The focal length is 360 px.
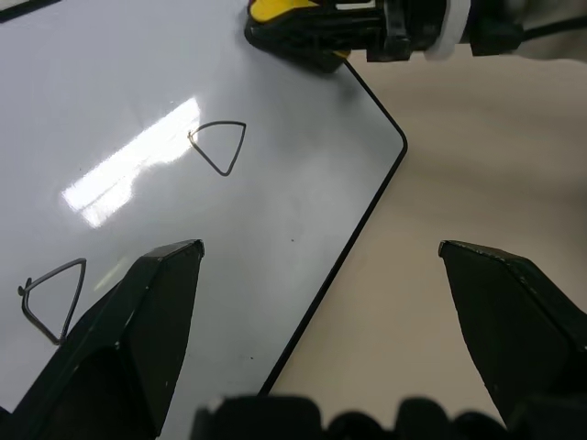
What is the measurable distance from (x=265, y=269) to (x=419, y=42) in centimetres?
16.0

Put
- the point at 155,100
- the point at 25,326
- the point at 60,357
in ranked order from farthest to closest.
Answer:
the point at 155,100
the point at 25,326
the point at 60,357

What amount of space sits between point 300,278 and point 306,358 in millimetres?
51

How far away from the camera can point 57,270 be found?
0.16 m

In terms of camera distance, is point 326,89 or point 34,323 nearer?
point 34,323

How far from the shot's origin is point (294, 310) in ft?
0.74

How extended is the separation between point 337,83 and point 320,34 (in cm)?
7.0

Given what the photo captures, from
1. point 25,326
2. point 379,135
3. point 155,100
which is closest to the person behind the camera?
point 25,326

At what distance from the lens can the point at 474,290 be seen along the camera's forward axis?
0.281ft

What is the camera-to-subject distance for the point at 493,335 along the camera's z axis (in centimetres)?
7.7

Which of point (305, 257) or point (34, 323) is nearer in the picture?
point (34, 323)

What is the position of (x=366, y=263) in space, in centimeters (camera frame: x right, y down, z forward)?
(4.8, 2.8, 24.1)

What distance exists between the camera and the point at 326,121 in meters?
0.27

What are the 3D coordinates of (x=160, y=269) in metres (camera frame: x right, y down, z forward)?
(-0.027, 0.010, 0.073)

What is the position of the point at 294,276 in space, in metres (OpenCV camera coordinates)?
(0.001, 0.035, 0.231)

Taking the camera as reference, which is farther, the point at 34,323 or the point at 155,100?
the point at 155,100

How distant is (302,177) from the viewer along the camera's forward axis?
24.7 centimetres

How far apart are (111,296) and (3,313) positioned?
0.11 meters

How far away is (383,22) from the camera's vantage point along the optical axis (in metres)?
0.20

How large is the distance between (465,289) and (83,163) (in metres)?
0.17

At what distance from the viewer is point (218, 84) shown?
0.23 m

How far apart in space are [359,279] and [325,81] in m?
0.15

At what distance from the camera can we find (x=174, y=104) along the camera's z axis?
20.7 cm
